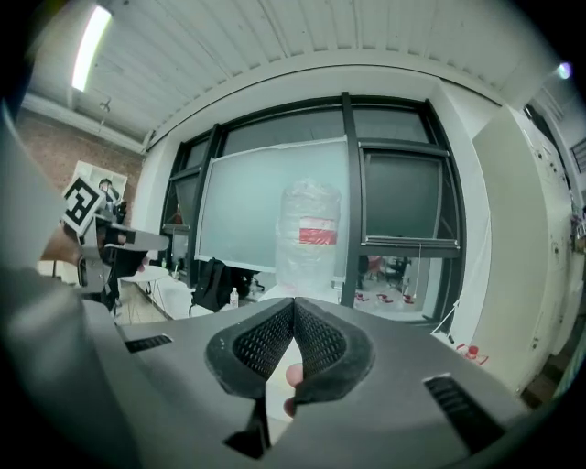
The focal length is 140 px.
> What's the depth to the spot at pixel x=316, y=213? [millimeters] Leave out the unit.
489
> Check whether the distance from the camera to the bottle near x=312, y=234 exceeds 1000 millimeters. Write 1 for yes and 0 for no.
0
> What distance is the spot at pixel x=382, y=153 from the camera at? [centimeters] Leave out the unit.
97.1
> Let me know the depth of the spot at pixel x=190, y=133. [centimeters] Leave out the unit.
167.2
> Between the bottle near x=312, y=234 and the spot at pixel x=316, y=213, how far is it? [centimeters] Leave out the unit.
7.7
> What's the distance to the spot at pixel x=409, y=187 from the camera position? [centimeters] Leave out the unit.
93.6
